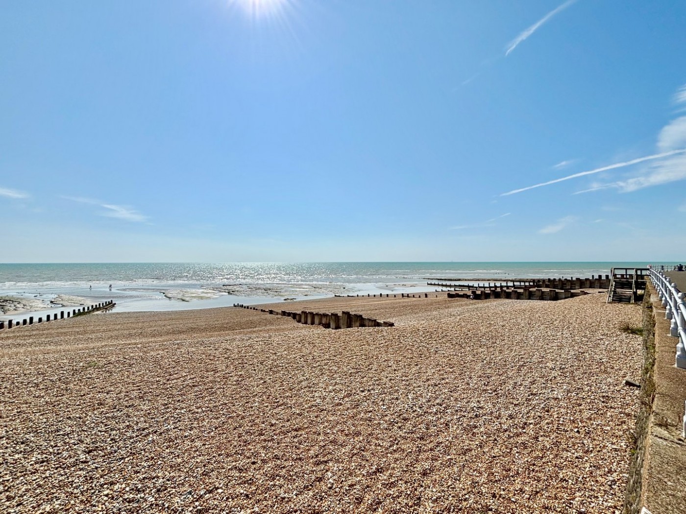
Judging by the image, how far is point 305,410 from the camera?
5.77 m

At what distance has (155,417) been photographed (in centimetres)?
562

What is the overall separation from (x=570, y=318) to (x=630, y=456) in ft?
31.8

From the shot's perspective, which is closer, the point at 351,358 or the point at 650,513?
the point at 650,513

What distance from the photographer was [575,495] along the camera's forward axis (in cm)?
359

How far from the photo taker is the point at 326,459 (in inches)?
173

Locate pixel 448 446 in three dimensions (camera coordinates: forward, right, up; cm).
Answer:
(459, 143, -257)

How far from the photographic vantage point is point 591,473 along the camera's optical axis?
3.88 m

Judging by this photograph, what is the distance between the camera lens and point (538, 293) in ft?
72.5

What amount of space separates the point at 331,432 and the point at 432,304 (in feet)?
60.4

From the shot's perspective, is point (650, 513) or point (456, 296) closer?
point (650, 513)

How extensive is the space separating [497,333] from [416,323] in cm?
331

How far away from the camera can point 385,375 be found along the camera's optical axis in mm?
7309

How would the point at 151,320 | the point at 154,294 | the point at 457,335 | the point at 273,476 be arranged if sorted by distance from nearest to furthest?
the point at 273,476 → the point at 457,335 → the point at 151,320 → the point at 154,294

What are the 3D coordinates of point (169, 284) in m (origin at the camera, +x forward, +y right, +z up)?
(62.59, -32.14, -5.12)

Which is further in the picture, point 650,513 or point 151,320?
point 151,320

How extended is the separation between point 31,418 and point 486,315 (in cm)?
1397

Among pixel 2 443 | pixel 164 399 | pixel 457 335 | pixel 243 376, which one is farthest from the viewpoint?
pixel 457 335

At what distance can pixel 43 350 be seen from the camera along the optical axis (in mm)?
11055

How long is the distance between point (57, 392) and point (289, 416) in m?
4.96

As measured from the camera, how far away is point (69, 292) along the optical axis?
47094 millimetres

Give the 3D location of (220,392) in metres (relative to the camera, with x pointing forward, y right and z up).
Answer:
(6.62, -2.39, -2.65)

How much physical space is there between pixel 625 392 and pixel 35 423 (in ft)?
32.3
